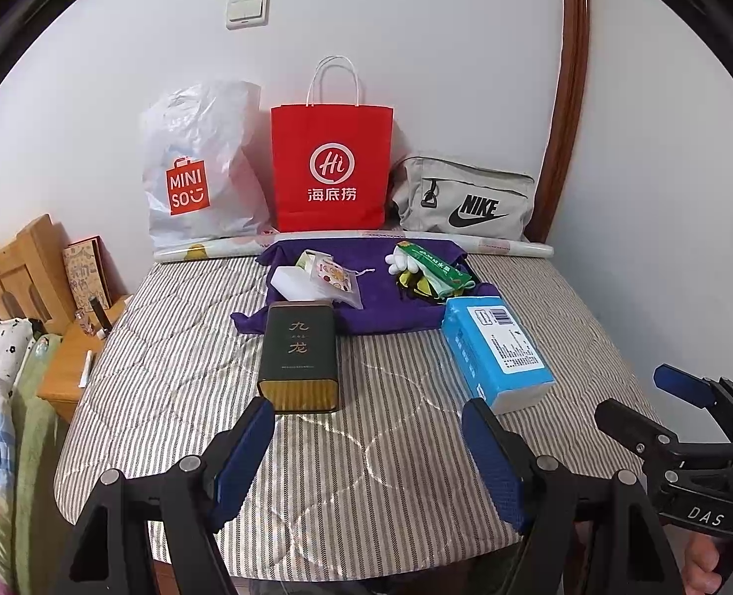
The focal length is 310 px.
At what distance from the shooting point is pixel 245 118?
1.495 ft

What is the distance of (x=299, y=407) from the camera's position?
0.302 m

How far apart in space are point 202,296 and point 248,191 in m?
0.218

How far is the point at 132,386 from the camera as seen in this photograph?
301 millimetres

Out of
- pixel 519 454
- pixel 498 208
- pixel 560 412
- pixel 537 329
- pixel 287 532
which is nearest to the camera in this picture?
pixel 519 454

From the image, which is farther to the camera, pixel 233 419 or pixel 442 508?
pixel 233 419

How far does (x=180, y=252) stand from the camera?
1.673 feet

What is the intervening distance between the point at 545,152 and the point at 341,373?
2.703ft

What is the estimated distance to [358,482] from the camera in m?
0.253

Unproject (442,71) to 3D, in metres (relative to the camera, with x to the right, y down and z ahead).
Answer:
(0.171, -0.530, 0.545)

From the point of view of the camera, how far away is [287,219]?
0.605m

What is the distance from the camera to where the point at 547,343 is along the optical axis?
1.408 ft

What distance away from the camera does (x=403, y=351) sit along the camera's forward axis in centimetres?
39.5

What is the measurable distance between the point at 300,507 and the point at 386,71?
2.519 feet

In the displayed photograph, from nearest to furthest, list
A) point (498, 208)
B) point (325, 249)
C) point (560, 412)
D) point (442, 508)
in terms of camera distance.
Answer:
point (442, 508) → point (560, 412) → point (325, 249) → point (498, 208)

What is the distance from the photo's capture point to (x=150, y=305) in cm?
43.0

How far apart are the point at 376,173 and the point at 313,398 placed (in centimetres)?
45.3

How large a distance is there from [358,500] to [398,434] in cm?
8.5

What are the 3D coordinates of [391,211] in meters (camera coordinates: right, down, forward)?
(0.057, -0.201, 0.690)

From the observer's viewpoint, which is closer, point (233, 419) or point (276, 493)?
point (276, 493)

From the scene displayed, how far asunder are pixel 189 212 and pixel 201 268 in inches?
4.31

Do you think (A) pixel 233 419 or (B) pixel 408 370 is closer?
(A) pixel 233 419

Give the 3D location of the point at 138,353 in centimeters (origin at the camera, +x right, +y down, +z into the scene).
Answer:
(-33.4, 7.4, 34.8)
